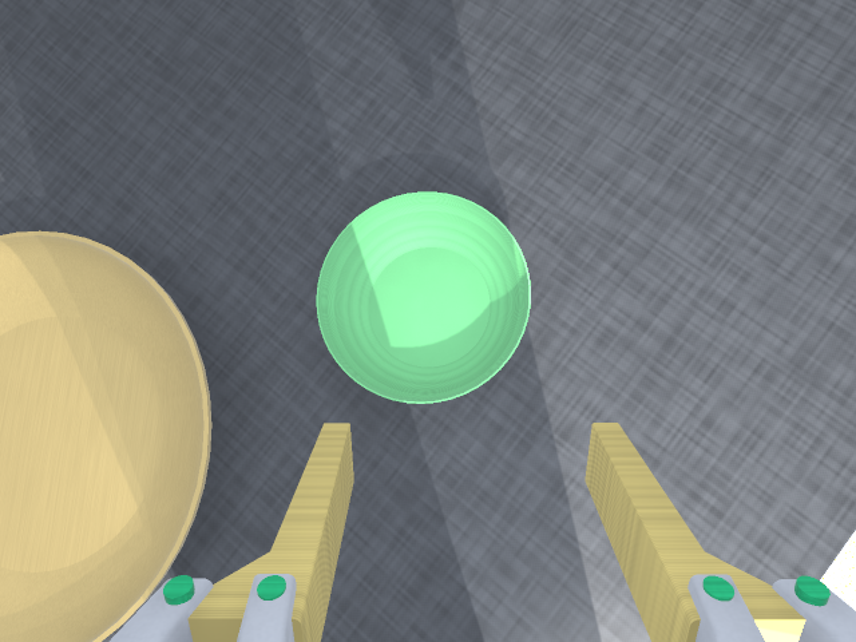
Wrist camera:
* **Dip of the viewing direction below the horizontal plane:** 78 deg
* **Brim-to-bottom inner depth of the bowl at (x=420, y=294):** 0.035 m
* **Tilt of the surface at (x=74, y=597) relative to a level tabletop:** 22 deg
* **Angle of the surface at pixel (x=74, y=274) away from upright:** 63 deg
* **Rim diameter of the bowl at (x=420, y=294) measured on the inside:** 0.124 m
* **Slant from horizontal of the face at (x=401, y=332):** 0 deg
